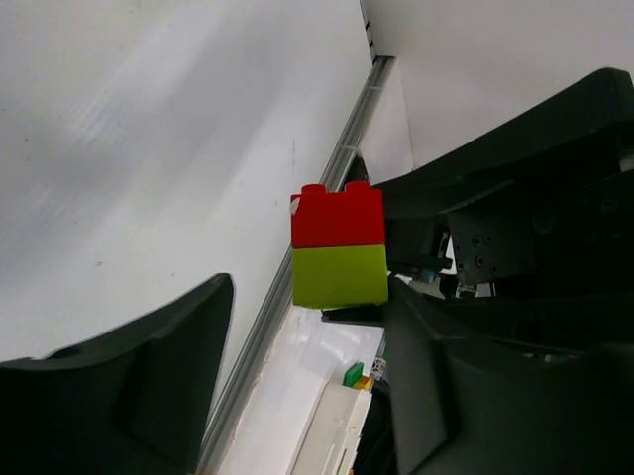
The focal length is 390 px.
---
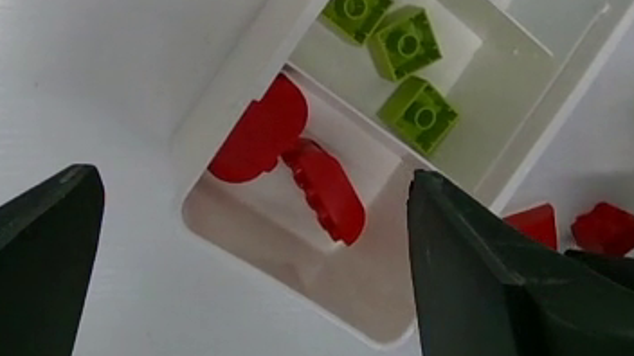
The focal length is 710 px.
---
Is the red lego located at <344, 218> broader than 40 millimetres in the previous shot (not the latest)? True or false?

false

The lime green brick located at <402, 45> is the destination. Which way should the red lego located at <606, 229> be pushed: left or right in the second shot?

left

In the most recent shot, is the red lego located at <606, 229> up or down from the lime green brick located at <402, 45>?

down

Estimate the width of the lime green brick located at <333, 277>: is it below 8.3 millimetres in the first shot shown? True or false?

false

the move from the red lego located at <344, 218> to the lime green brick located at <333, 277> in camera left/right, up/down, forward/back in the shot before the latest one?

left by 4 millimetres, down by 20 millimetres, back by 4 millimetres

